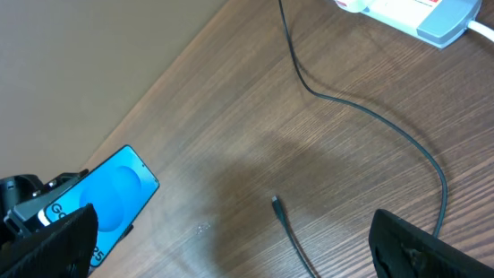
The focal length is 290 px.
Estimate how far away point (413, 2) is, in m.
0.331
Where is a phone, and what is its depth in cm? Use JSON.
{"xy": [117, 187], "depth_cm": 31.6}
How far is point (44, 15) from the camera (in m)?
0.526
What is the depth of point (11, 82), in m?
0.592
